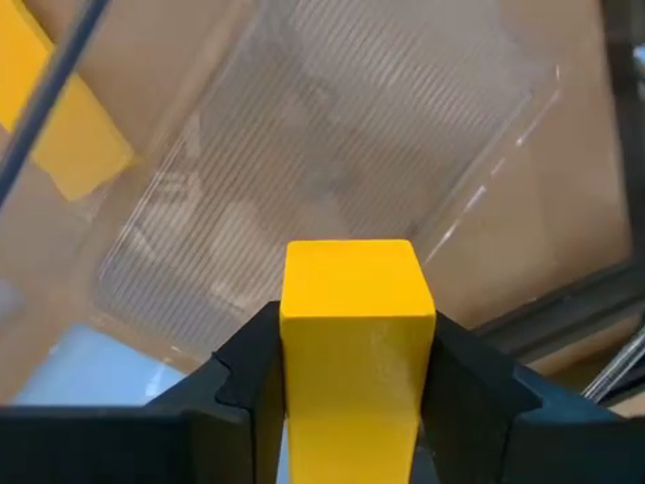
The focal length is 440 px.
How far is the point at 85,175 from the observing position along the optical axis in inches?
6.45

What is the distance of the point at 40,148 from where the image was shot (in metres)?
0.16

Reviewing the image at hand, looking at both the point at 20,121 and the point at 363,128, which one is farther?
the point at 363,128

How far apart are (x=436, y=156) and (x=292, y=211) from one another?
0.07 m

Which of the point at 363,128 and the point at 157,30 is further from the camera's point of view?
the point at 363,128

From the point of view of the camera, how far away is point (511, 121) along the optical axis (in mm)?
203

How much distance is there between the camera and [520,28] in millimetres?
191

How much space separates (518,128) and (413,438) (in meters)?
0.16

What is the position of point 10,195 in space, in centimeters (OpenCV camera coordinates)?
(-12.2, -1.8, 16.5)

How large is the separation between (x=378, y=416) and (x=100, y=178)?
0.14 meters

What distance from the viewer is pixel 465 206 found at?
21.1 cm

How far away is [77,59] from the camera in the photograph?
157mm

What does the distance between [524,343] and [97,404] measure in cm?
21.5

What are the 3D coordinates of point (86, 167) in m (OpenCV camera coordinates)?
(-0.090, -0.029, 0.163)

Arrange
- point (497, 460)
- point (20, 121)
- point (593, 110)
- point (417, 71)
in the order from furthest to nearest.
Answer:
point (593, 110)
point (417, 71)
point (20, 121)
point (497, 460)

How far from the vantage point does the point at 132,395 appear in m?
0.20

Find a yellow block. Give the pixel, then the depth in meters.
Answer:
[356,303], 0.087 meters

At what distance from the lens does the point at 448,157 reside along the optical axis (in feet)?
0.66
